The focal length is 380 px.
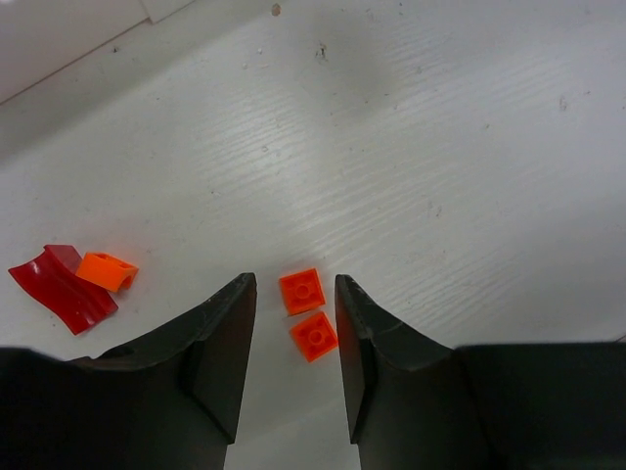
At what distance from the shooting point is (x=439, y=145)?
0.575ft

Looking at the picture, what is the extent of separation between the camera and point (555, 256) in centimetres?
18.1

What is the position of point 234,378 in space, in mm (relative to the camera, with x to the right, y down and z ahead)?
(-23, 39, 108)

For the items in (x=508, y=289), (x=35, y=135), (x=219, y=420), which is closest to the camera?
(x=219, y=420)

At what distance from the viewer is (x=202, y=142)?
0.161m

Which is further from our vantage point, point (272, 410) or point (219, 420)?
point (272, 410)

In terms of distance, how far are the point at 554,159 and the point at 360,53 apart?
10.6 cm

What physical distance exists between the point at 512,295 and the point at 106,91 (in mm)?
199

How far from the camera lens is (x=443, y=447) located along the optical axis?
0.043 meters

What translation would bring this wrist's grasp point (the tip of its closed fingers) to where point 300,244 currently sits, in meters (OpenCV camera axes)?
(0.000, -0.015, 0.016)

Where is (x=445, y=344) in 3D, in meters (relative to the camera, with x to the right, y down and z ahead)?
(0.059, 0.047, 0.172)

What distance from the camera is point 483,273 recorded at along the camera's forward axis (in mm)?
176

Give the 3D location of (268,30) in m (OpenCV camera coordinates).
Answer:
(-0.021, -0.092, 0.166)

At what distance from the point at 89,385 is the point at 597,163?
22.5 centimetres

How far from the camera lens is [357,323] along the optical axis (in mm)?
94

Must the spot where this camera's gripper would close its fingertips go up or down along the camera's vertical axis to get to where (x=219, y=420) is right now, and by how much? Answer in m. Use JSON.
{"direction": "down", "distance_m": 0.027}

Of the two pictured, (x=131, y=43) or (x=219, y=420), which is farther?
(x=131, y=43)

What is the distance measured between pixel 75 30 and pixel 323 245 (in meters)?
0.123

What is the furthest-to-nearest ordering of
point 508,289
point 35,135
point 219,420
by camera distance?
point 508,289 → point 35,135 → point 219,420

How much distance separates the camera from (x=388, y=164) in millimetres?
172

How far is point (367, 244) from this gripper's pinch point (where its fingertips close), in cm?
3.8

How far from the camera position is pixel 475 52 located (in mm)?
180

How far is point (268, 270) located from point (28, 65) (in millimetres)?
118

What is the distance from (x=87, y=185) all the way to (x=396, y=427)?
15.1 centimetres

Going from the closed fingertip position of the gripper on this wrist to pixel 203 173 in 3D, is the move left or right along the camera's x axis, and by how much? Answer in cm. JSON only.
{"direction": "left", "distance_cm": 4.1}

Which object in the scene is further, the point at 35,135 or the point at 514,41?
the point at 514,41

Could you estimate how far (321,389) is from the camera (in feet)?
0.538
